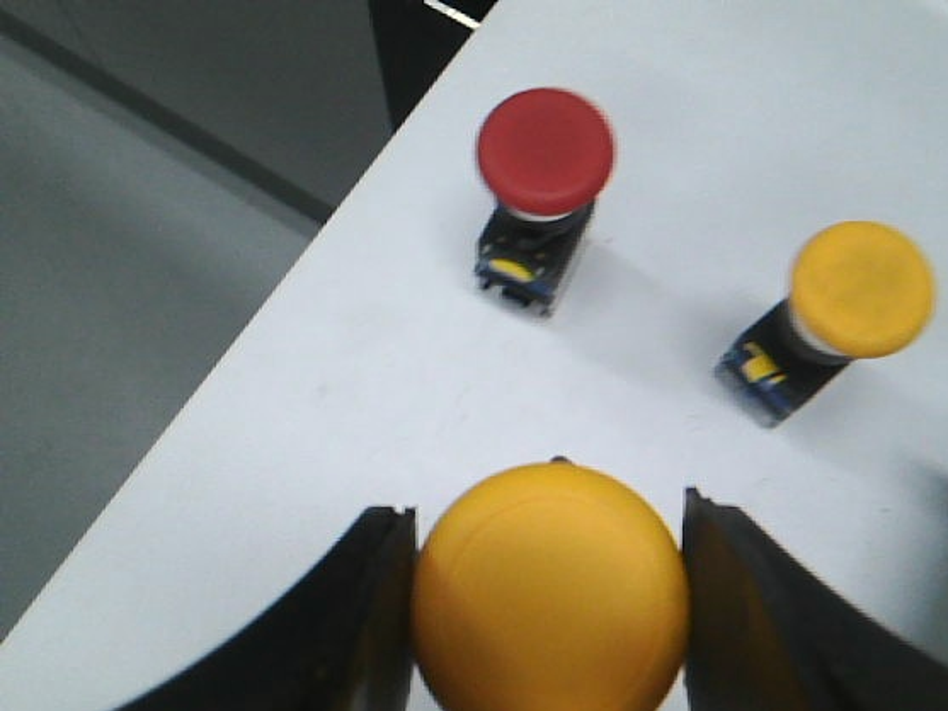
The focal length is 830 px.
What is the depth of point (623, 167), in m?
0.314
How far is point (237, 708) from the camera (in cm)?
6.9
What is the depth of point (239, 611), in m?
0.259
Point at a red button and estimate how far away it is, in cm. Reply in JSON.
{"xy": [547, 140], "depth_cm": 22.8}
